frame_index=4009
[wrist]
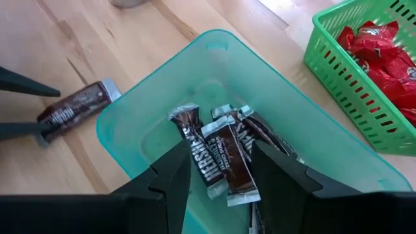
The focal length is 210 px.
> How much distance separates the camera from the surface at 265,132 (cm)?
18.9 cm
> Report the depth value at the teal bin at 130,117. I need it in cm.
17.0 cm
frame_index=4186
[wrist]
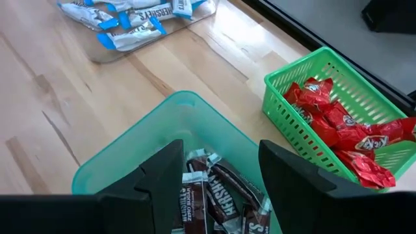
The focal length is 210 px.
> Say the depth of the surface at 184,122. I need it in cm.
24.3 cm
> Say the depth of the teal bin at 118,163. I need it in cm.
19.5 cm
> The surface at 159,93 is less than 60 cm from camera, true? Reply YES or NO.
YES
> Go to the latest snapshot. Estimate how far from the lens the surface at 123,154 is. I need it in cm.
19.4 cm
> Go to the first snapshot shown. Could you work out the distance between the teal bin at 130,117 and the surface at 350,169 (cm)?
17.4 cm
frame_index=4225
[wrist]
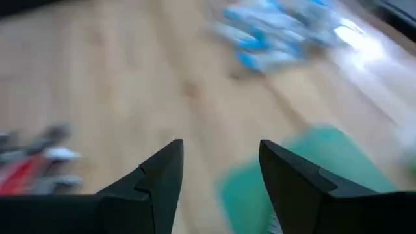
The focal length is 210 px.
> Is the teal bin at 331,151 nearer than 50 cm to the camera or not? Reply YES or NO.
YES
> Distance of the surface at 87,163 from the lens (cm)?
26.9 cm
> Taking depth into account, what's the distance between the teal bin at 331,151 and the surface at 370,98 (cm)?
13.6 cm
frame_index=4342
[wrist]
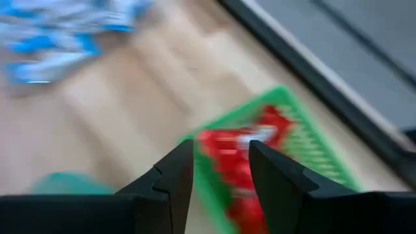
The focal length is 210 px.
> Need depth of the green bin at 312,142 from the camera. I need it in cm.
18.8 cm
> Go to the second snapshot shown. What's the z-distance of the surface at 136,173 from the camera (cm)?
7.0 cm
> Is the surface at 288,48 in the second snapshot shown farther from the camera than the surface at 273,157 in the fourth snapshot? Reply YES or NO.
YES
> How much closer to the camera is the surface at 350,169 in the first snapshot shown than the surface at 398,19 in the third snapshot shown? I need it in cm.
17.5 cm
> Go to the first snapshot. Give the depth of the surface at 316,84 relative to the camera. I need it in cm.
22.9 cm
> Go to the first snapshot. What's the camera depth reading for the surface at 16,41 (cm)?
23.8 cm
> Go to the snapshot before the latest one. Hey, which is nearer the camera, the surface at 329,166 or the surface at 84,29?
the surface at 329,166
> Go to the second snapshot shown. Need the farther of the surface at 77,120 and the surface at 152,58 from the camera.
the surface at 152,58
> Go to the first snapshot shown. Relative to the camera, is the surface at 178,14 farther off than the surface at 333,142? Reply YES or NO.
YES
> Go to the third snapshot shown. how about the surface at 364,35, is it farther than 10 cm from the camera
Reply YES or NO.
YES
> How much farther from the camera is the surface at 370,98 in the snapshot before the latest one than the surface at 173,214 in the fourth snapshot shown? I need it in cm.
21.5 cm
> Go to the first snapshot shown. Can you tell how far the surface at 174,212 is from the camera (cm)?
7.0 cm
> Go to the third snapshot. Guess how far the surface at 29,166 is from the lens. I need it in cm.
25.5 cm
